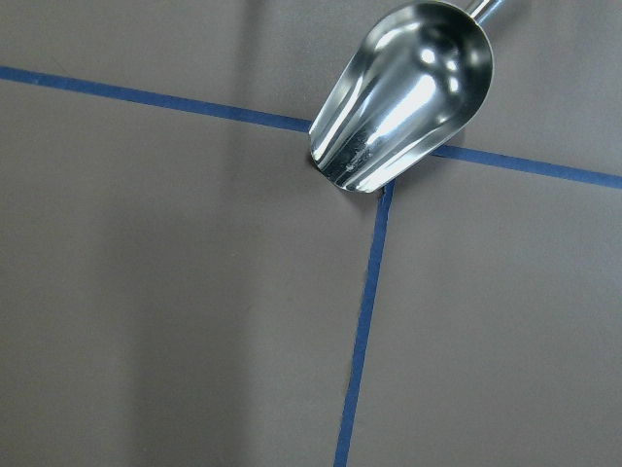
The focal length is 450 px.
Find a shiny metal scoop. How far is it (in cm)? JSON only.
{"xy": [415, 82], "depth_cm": 33.8}
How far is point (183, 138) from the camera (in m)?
0.36
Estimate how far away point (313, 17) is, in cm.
36.4
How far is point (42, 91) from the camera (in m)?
0.36
